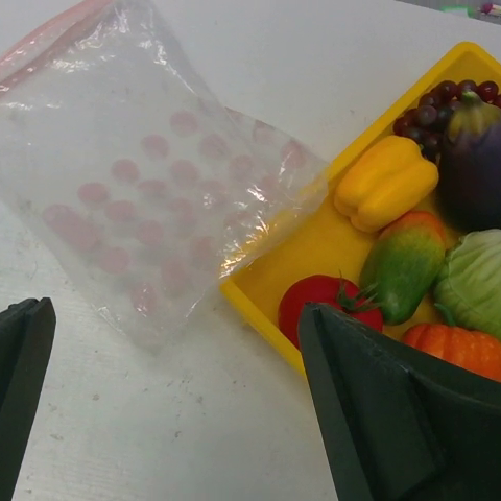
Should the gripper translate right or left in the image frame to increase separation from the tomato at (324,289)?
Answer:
left
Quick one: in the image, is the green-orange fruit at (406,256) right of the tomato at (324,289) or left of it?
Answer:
right
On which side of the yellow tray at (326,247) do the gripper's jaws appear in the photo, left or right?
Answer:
left
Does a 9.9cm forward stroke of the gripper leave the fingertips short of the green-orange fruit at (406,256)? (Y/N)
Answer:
Y
